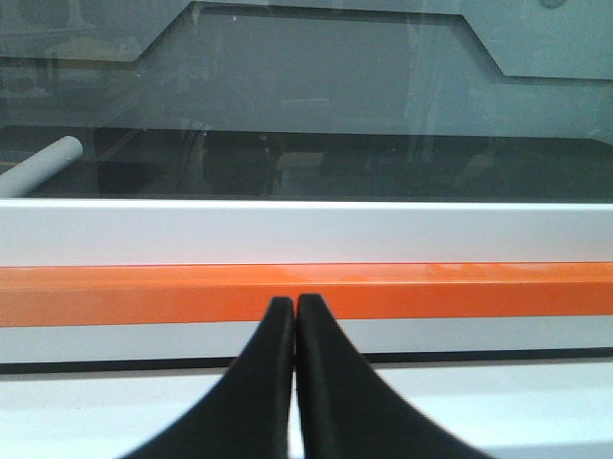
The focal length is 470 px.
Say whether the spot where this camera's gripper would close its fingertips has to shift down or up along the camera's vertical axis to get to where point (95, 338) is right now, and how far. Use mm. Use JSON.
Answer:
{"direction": "down", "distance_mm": 45}

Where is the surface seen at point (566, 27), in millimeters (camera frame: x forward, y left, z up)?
(927, -533, 355)

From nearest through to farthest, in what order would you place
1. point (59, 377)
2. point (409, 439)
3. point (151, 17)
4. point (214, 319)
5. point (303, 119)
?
point (409, 439) < point (214, 319) < point (59, 377) < point (151, 17) < point (303, 119)

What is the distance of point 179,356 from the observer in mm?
280

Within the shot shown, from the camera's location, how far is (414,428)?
64 millimetres

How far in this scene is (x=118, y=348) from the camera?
0.275 m

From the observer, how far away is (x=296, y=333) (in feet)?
0.318

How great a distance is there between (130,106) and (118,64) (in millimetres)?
83

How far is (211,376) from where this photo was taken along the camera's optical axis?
27.5 centimetres

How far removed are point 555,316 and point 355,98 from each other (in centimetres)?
73.4

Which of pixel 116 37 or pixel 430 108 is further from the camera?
pixel 430 108

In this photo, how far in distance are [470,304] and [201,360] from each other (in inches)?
6.30

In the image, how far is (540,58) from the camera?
0.947 meters

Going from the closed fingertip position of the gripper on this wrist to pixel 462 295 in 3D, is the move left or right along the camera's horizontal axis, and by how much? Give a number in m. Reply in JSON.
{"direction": "right", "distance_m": 0.092}

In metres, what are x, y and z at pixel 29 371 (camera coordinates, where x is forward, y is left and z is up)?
(0.278, 0.155, -0.096)

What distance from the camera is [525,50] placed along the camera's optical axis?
0.938 metres

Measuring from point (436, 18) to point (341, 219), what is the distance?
79.5 centimetres

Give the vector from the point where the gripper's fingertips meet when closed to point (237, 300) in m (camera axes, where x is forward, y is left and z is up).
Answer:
(0.126, 0.030, -0.018)

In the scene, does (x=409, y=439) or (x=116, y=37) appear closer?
(x=409, y=439)

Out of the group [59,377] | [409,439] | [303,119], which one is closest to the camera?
[409,439]

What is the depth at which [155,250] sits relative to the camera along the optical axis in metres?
0.256

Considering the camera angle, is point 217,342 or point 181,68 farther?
point 181,68

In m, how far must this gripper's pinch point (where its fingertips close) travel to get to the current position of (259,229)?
0.138

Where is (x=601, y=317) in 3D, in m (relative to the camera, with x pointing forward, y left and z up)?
(0.292, -0.189, -0.068)

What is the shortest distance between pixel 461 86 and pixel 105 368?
895mm

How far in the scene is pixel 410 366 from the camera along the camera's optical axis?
29.3 cm

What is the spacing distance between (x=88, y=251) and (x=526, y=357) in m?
0.278
